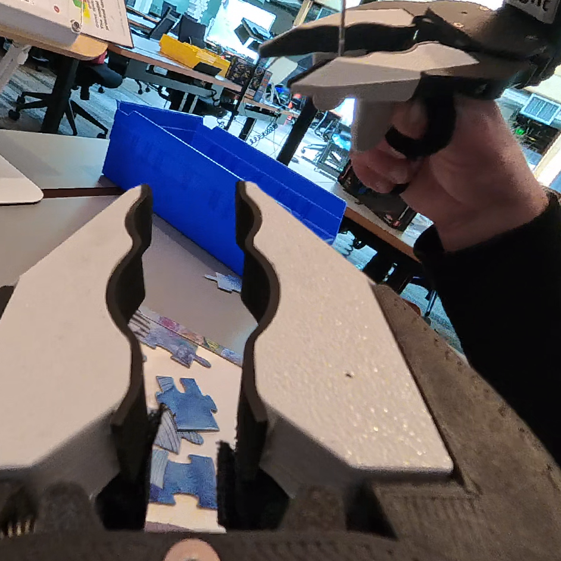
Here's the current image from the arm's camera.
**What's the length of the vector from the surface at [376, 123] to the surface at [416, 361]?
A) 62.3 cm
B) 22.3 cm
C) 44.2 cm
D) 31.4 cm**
B) 22.3 cm

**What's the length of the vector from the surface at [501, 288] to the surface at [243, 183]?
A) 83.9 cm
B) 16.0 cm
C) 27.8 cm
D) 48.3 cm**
C) 27.8 cm

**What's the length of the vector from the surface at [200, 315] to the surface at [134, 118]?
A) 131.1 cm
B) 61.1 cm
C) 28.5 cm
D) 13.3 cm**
C) 28.5 cm

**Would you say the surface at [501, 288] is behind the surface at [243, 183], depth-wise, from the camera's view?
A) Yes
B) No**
A) Yes

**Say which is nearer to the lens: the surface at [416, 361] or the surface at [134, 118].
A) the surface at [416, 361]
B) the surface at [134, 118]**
A) the surface at [416, 361]

